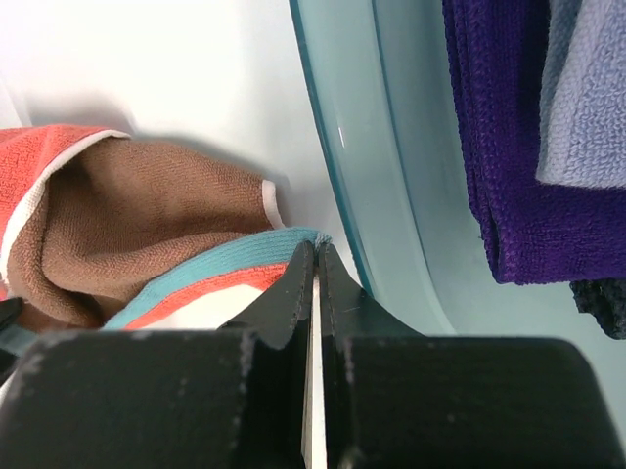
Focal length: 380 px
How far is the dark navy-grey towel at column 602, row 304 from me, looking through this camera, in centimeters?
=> I'd estimate 11.5 centimeters.
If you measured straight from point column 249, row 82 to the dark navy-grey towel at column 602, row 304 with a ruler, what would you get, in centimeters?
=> Roughly 16.4 centimeters.
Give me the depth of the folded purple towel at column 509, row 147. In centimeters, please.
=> About 11.1 centimeters from the camera.
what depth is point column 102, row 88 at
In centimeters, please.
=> It's about 21.1 centimeters away.
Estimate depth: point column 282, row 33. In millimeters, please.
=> Point column 282, row 33 sits about 166 millimeters away.
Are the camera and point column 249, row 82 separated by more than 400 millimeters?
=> no
